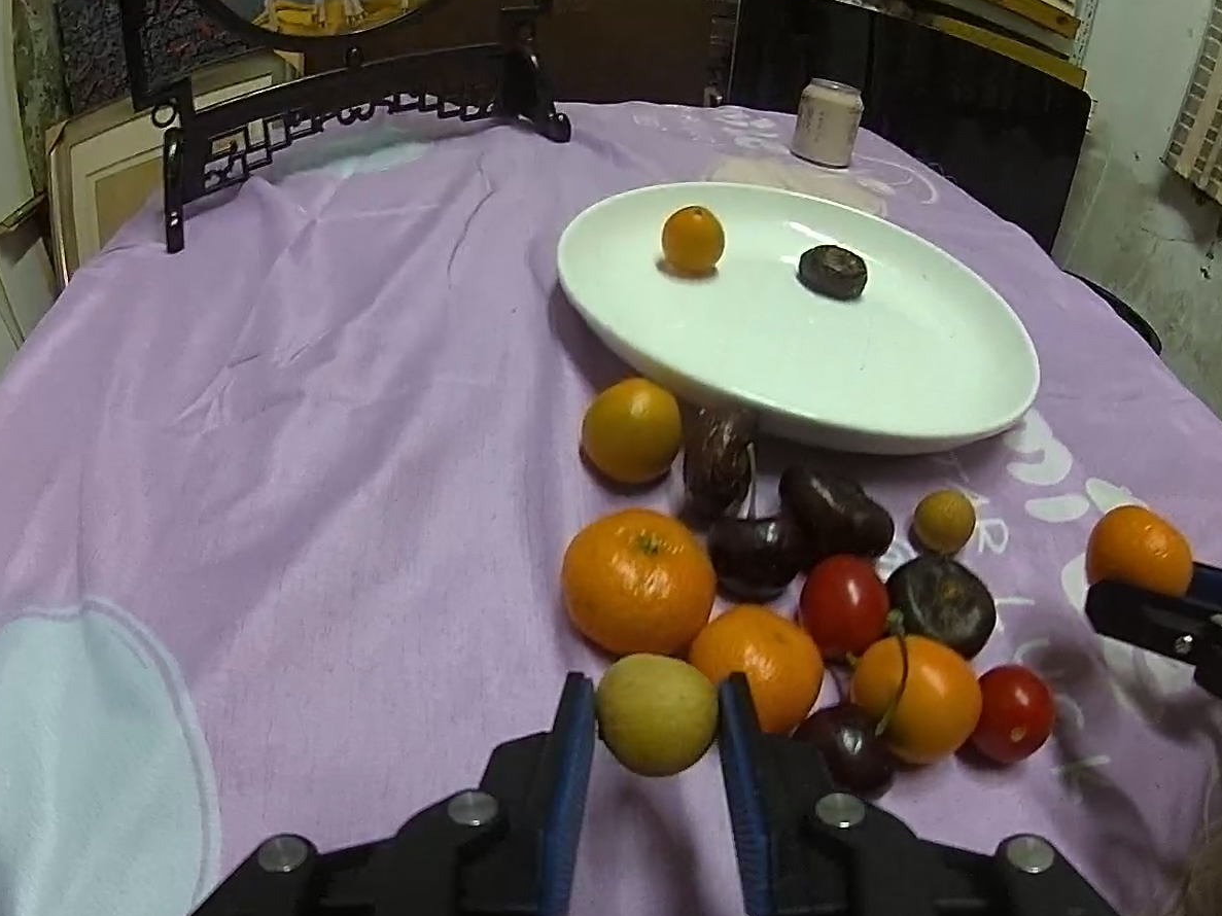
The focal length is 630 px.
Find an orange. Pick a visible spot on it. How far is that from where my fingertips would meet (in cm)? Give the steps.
Where the fingertips would meet: pixel (651, 694), depth: about 13.1 cm
Orange: pixel (758, 644), depth: about 16.6 cm
Ahead = object depth - fingertip depth = 16.6 - 13.1 = 3.5 cm
Right of the fingertips: about 2.8 cm
Down from the fingertips: about -0.4 cm
Distance = sqrt(ahead^2 + right^2 + down^2) = sqrt(3.5^2 + 2.8^2 + (-0.4)^2) = 4.5 cm
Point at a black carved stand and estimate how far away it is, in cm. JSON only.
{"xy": [215, 147], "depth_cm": 38.1}
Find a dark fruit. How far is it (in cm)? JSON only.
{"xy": [941, 602], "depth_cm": 19.1}
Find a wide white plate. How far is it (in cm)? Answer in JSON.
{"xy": [918, 365], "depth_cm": 30.7}
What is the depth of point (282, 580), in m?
0.182
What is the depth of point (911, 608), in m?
0.191
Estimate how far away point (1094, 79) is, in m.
1.051
